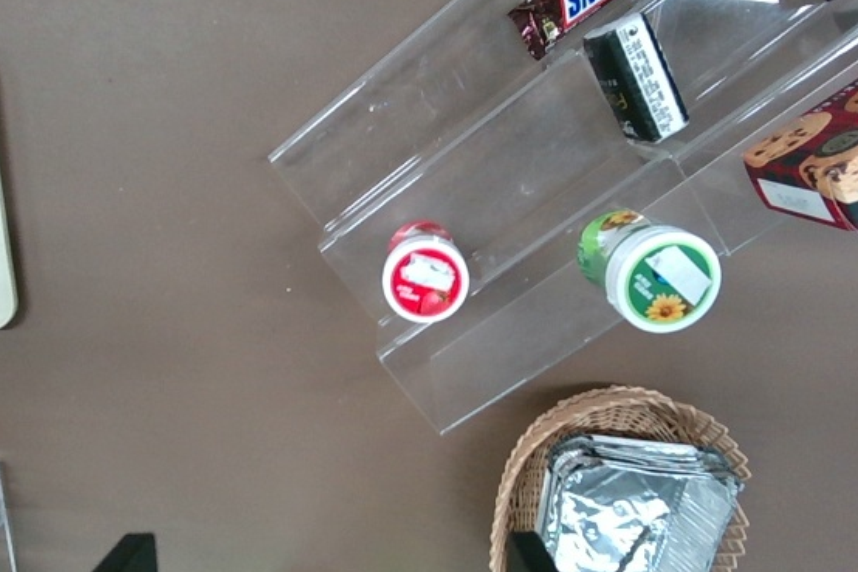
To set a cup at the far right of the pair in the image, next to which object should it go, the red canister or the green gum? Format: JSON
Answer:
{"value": "the green gum"}
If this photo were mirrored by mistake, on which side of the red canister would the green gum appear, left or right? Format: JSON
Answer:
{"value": "left"}
